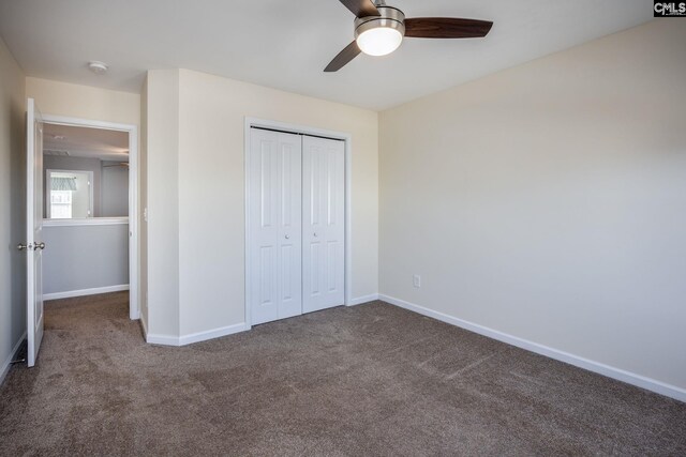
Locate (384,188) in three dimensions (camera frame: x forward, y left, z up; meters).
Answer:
(4.39, -0.52, 0.50)

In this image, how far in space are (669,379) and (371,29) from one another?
2.81 metres

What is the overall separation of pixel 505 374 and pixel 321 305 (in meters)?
2.10

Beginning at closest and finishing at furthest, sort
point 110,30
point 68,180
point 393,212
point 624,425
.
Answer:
1. point 624,425
2. point 110,30
3. point 393,212
4. point 68,180

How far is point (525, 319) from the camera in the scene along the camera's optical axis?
2.98 metres

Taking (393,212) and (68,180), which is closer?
(393,212)

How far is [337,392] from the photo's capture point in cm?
230

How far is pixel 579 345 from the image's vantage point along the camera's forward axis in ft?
8.70

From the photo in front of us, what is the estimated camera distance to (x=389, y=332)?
338 cm

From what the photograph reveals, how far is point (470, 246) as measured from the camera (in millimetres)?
3395

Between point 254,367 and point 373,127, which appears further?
point 373,127

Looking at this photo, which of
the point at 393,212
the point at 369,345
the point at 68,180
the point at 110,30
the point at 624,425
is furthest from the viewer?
the point at 68,180

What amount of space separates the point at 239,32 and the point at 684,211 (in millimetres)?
3085

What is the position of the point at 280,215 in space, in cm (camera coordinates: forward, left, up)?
(369, 66, 14)

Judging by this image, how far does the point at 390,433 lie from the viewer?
1.89m

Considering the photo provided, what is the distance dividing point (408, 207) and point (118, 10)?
3.06 m

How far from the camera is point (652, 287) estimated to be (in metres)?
2.31

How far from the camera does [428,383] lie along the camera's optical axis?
2414mm

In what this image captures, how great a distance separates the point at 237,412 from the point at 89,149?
648cm

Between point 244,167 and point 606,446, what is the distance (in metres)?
3.27

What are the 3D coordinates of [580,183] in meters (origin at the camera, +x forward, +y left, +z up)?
(2.60, -1.76, 0.33)

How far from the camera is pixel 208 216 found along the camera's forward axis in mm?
3197

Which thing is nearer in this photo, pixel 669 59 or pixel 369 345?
pixel 669 59
